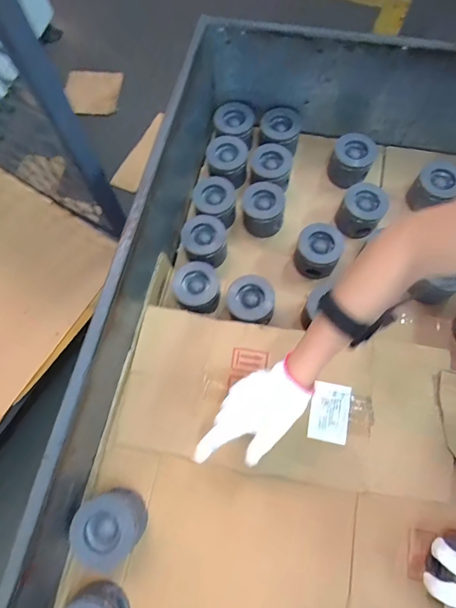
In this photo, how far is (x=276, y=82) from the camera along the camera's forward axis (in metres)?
0.82

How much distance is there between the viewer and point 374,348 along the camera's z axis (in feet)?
2.04

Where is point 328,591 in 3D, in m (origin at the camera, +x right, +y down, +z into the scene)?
(0.150, 0.429, 0.554)

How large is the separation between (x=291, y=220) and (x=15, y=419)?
0.91 meters

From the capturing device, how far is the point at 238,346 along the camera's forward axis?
65.5 cm

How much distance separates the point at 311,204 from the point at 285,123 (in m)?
0.19

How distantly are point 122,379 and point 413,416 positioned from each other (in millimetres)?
484

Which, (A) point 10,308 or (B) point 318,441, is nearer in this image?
(B) point 318,441

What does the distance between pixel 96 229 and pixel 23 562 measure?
912mm

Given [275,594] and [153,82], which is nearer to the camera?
[275,594]

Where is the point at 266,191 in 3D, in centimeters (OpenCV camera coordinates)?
(8.1, -23.7, 78.1)

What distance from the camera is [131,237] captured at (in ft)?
1.86

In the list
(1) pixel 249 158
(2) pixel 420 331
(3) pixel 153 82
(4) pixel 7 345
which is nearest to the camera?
(2) pixel 420 331

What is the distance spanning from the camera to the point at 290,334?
65.1 centimetres

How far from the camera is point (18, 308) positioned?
102.3 cm

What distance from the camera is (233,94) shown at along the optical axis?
87.0 centimetres

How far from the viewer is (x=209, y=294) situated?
2.371ft

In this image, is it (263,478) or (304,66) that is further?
(304,66)

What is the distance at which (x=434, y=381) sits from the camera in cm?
61.4

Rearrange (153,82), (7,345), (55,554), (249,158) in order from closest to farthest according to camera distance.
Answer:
1. (55,554)
2. (249,158)
3. (7,345)
4. (153,82)

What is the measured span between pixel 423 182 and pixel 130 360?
710mm

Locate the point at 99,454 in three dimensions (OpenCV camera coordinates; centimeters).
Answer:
(-20.9, 24.5, 60.4)

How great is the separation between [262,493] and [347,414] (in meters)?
0.19
